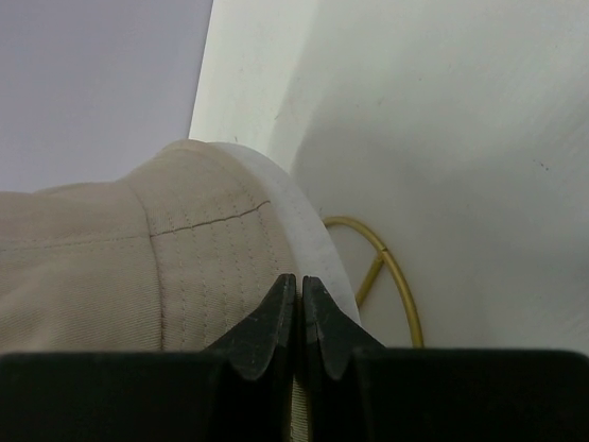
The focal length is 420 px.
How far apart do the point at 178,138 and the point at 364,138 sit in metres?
0.47

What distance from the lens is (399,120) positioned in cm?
21.0

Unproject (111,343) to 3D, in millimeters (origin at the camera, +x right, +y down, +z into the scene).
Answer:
(-60, 40, 138)

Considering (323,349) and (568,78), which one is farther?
(568,78)

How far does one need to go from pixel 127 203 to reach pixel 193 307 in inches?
2.30

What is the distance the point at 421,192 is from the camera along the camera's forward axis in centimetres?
19.7

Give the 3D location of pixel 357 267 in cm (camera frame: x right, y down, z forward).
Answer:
(3.6, 2.7, 24.1)

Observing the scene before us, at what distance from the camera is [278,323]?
0.318 feet

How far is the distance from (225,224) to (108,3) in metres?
0.43

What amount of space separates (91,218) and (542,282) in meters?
0.17

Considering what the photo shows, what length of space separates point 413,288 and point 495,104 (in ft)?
0.30

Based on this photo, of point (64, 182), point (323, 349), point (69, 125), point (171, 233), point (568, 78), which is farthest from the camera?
point (64, 182)

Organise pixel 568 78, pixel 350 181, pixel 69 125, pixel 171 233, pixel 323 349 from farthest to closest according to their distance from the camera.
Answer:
pixel 69 125 > pixel 350 181 > pixel 171 233 > pixel 568 78 > pixel 323 349

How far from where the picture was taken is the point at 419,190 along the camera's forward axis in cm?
19.9

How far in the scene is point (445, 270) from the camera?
0.19 m

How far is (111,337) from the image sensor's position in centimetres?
13.8

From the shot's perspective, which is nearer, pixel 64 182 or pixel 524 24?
pixel 524 24

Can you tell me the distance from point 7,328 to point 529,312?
180mm

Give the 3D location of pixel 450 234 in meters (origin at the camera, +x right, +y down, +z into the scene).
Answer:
(0.069, 0.006, 0.182)

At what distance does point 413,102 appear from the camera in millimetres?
200

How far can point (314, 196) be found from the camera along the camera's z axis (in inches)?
11.40

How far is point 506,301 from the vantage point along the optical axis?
0.520 ft

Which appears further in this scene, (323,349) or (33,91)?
(33,91)
